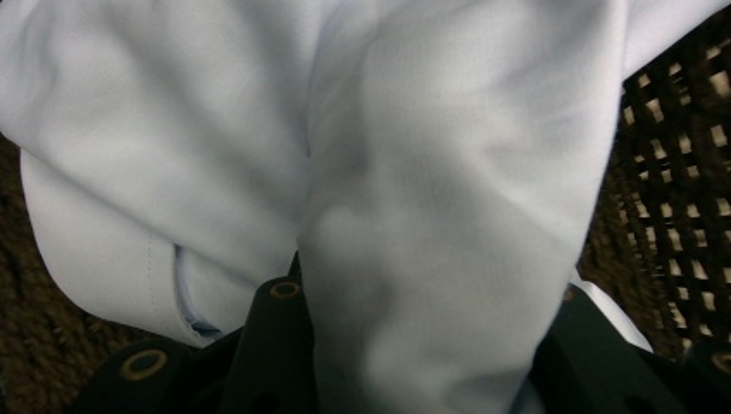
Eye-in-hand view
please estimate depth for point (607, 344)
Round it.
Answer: 6 cm
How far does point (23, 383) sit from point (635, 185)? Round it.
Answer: 24 cm
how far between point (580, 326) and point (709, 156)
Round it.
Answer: 12 cm
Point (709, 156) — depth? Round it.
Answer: 13 cm
